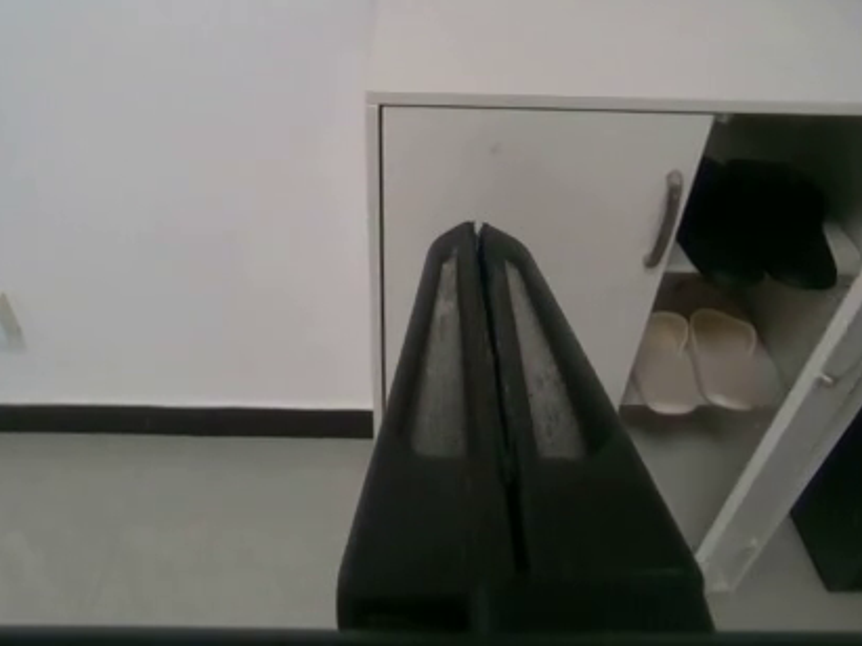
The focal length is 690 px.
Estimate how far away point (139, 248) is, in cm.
96.5
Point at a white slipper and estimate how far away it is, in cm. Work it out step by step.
Pixel: (733, 365)
Endpoints: (717, 311), (747, 409)
Size in pixels = sqrt((747 - 717)^2 + (409 - 311)^2) = 102 px
True size: about 13.9 cm
Depth = focal length * true size / size in pixels = 690 * 13.9 / 102 = 94.0 cm
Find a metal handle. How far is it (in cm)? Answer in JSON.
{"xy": [672, 177], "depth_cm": 55.9}
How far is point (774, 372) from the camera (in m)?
0.913
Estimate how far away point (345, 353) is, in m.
1.105
